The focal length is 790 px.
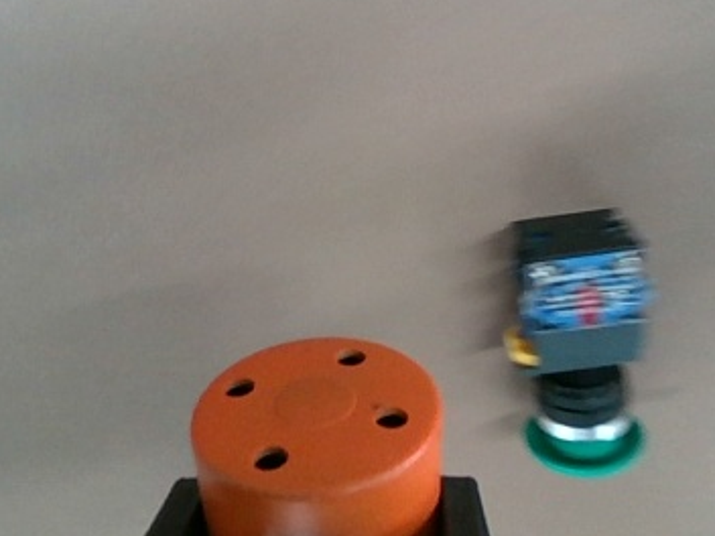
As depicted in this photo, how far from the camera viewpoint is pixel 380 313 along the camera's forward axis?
0.844 feet

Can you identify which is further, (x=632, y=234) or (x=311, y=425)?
(x=632, y=234)

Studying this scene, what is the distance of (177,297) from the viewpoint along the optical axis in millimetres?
252

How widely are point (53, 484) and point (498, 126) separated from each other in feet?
0.657

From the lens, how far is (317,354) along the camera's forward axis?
15.6 cm

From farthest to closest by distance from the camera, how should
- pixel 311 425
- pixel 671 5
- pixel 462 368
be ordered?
pixel 462 368 > pixel 671 5 > pixel 311 425

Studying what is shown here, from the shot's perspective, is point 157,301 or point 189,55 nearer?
point 189,55

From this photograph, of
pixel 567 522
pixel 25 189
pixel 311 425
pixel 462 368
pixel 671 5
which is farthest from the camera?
pixel 567 522

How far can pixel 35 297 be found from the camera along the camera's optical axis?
0.252m

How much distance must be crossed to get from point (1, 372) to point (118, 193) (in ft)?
0.261

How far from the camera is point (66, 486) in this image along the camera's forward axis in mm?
289

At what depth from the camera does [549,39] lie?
0.215 metres

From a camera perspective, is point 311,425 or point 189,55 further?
point 189,55

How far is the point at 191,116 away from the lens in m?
0.224

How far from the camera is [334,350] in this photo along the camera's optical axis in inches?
6.13

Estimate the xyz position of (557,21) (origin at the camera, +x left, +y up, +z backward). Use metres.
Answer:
(-0.055, 0.069, -0.213)

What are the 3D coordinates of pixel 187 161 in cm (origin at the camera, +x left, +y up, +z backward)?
(5.0, 3.2, -23.1)

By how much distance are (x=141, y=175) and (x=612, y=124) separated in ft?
0.459

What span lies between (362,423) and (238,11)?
0.125 m

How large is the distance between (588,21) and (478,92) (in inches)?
1.41

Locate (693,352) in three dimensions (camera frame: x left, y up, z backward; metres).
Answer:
(-0.115, -0.028, -0.267)

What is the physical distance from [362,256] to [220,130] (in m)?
0.058

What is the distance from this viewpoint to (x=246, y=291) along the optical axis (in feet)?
0.827
